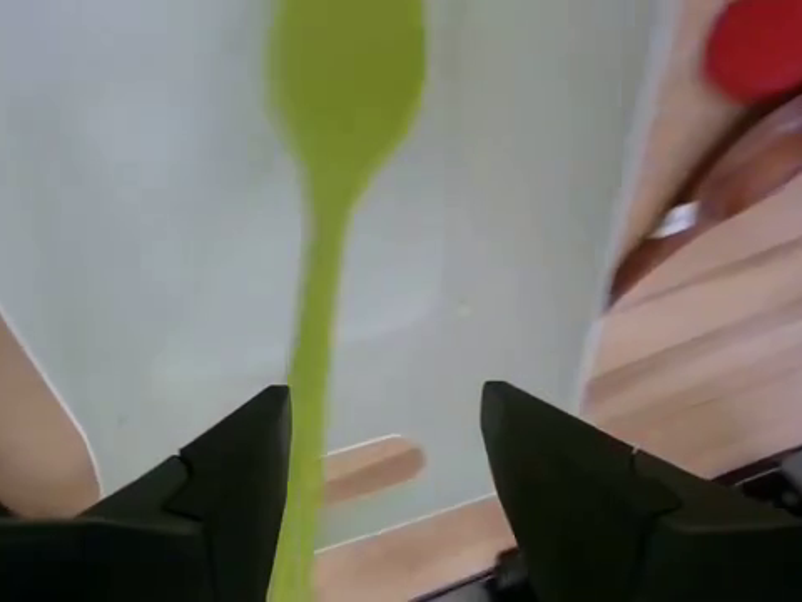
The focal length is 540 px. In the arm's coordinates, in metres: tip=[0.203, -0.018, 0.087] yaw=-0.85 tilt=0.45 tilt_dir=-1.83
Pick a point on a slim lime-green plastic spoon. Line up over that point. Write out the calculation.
Slim lime-green plastic spoon: pixel (326, 234)
Going straight down, the gripper lands at: (289, 182)
Error right in the image ≈ 0.012 m
Error up in the image ≈ -0.023 m
Image right, in the arm's axes = (cos(yaw), sin(yaw)) = (cos(-0.85), sin(-0.85)) = (0.660, -0.751)
Image up, in the arm's axes = (-sin(yaw), cos(yaw)) = (0.751, 0.660)
Move = error right × image right + error up × image up = 0.012 × (0.660, -0.751) + (-0.023) × (0.751, 0.660) = (-0.009, -0.024) m
Target = tip + move = (0.203, -0.018) + (-0.009, -0.024) = (0.194, -0.042) m
Distance to move = √((-0.009)² + (-0.024)²) = 0.026 m
Already lined up (within 0.02 m)? 0.026 ≥ 0.02, so no
